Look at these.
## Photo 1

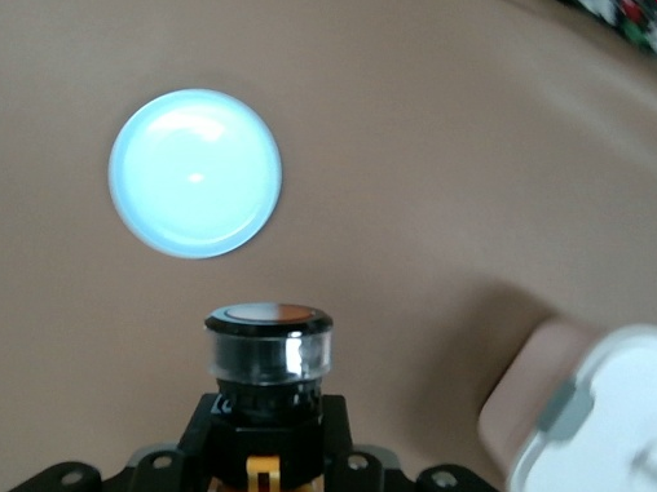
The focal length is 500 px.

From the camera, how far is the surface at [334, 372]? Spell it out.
Twenty-five inches
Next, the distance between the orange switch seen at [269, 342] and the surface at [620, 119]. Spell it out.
Twenty-six inches
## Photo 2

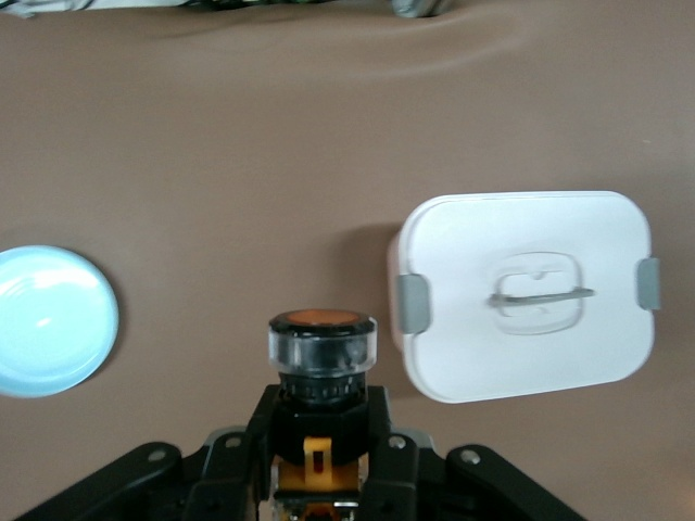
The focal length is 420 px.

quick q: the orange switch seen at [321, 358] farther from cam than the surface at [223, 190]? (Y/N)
N
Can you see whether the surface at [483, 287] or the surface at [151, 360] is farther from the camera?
The surface at [151, 360]
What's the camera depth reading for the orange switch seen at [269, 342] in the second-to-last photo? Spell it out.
Five inches
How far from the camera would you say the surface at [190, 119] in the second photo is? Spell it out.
Twenty-two inches
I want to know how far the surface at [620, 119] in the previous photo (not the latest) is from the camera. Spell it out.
Twenty-five inches
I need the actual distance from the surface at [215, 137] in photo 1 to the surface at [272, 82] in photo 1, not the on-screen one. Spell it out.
Four inches
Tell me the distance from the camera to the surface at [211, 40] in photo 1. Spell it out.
Twenty-two inches
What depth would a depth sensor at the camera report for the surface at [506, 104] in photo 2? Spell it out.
Twenty-five inches
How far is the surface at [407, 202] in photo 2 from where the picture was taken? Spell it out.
Twenty-four inches
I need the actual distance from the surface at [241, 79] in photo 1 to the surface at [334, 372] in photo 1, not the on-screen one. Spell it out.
Fifteen inches
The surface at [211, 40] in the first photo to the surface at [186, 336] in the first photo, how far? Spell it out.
Fourteen inches
